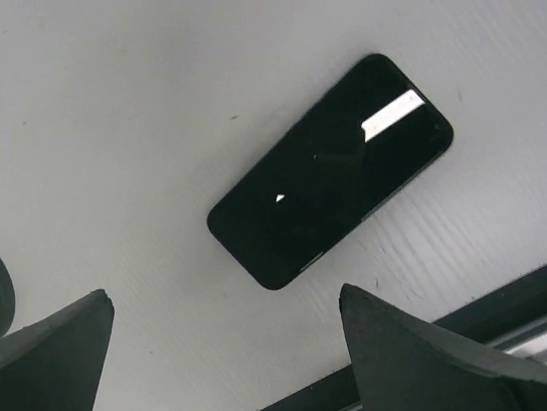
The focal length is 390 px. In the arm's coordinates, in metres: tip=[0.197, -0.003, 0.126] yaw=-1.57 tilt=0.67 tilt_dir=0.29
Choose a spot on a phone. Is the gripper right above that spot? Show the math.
Phone: pixel (374, 131)
Going straight down, the gripper lands at: (264, 234)
Offset right in the image ≈ 0.062 m
Offset up in the image ≈ 0.063 m
Image right, in the arm's axes = (cos(yaw), sin(yaw)) = (cos(-1.57), sin(-1.57)) = (0.001, -1.000)
Image up, in the arm's axes = (-sin(yaw), cos(yaw)) = (1.000, 0.001)
Move = offset right * image right + offset up * image up = 0.062 * (0.001, -1.000) + 0.063 * (1.000, 0.001) = (0.063, -0.062) m
New position = tip + move = (0.197, -0.003) + (0.063, -0.062) = (0.260, -0.065) m
Distance to move = sqrt(0.063^2 + (-0.062)^2) = 0.088 m
Lined up (within 0.02 m)? 0.088 >= 0.02, so no
